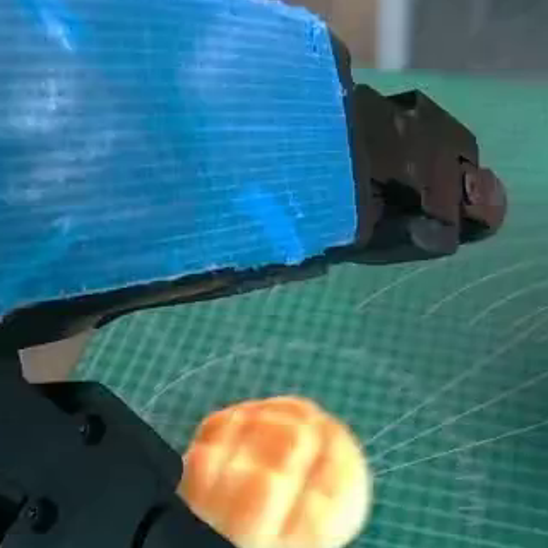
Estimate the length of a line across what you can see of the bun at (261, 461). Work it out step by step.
Actual span ≈ 7.8 cm
Edges: (209, 417), (353, 540)
Span in pixels = √((353 − 209)² + (540 − 417)²) = 189 px
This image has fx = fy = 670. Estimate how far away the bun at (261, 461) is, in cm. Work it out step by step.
Distance = focal length × actual span / span in pixels = 670 × 7.8 / 189 = 27.7 cm
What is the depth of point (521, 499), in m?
0.299
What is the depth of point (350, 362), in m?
0.344
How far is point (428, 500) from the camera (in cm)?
30.0
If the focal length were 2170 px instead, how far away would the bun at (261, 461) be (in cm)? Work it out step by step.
Distance = focal length × actual span / span in pixels = 2170 × 7.8 / 189 = 89.6 cm
